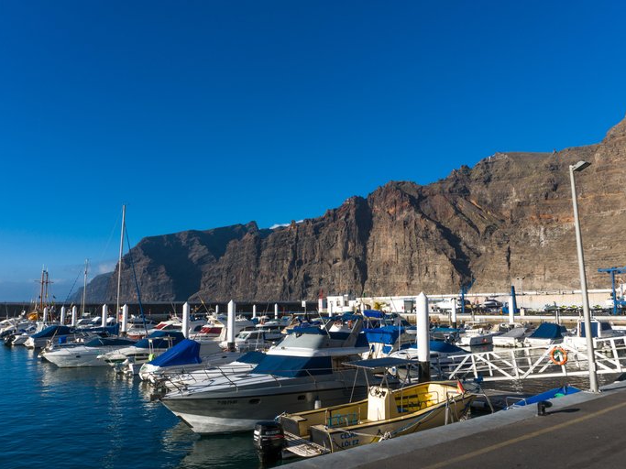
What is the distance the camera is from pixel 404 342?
39.5 meters

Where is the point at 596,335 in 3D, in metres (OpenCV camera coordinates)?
(24.02, 8.62, 38.14)

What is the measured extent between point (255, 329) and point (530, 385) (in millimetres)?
37466

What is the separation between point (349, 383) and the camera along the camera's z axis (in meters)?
20.0

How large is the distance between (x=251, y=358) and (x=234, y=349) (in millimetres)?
11661

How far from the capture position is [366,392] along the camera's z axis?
20308 millimetres

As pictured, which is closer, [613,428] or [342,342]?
[613,428]

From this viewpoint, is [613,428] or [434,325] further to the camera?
[434,325]

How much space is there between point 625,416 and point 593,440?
8.70 feet

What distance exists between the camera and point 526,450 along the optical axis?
28.6 ft

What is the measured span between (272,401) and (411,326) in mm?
40789

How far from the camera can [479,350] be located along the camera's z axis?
46451mm

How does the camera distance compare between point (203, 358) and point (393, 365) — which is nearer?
point (393, 365)

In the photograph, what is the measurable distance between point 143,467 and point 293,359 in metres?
7.09

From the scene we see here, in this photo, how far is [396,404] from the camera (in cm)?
1597

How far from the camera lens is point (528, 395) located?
21684mm

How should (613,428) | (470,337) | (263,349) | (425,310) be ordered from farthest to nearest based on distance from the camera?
(470,337) > (263,349) > (425,310) > (613,428)

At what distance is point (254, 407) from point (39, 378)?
79.9 ft

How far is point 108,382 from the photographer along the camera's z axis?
32282 mm

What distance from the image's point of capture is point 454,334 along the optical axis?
5053 cm

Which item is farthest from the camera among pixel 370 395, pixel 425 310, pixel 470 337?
pixel 470 337

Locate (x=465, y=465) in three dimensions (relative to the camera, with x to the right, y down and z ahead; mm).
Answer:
(2655, 4041, 7872)

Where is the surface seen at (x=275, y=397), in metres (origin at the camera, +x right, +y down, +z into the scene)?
(-1.51, 6.58, 18.31)
